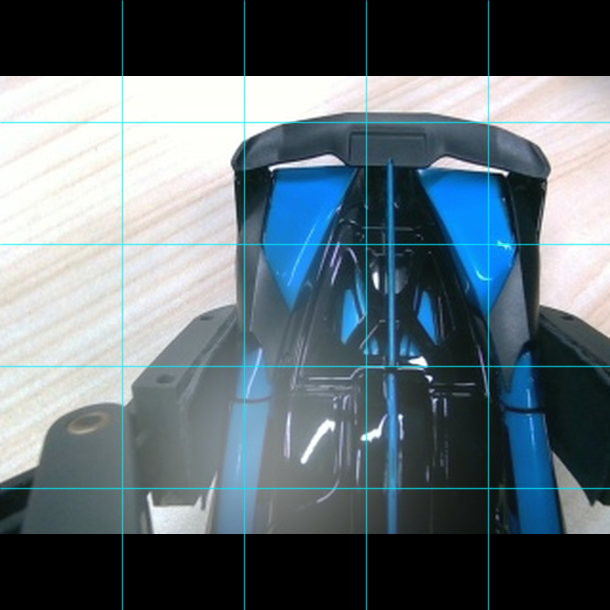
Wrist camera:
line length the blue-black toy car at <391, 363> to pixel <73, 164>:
12.4 cm
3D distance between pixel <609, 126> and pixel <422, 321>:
11.4 cm
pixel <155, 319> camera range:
11.6 cm
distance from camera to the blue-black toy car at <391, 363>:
7.2 cm
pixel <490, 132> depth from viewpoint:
8.3 cm
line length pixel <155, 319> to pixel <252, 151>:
5.4 cm
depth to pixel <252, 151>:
8.8 cm
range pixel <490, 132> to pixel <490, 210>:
1.7 cm
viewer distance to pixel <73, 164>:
13.8 cm
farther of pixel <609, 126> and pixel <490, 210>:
pixel <609, 126>
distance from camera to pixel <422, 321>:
7.5 cm
